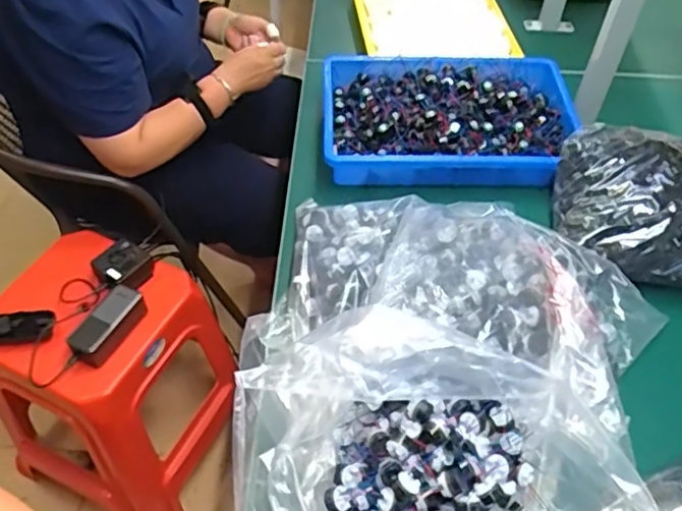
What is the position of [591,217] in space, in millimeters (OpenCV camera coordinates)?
(309, -47, 776)

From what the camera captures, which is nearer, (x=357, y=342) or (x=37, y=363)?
(x=357, y=342)

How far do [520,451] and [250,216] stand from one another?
0.836 meters

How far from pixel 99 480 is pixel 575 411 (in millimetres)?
968

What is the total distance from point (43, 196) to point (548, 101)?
94.6cm

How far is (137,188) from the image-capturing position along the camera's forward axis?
3.808 feet

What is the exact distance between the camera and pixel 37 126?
1.164 m

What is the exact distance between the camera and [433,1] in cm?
125.2

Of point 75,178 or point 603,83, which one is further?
point 75,178

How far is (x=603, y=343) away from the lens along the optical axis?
0.656 m

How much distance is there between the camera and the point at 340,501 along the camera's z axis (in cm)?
55.8

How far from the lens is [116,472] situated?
1180 mm

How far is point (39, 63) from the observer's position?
103.5 centimetres

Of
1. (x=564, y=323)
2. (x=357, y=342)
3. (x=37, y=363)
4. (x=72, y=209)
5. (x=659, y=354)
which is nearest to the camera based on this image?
(x=357, y=342)

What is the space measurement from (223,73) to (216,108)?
65 millimetres

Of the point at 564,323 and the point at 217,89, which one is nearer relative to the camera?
the point at 564,323

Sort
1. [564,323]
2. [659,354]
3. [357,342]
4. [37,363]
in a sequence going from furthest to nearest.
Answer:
[37,363], [659,354], [564,323], [357,342]

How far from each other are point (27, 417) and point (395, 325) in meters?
1.148

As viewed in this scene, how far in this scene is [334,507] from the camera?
559mm

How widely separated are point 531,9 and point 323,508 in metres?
1.075

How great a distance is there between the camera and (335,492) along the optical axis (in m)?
0.564

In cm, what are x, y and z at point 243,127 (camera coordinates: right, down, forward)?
(-19.4, -25.4, 125.5)

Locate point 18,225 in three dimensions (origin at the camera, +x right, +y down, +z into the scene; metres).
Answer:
(-0.911, -0.085, 1.782)
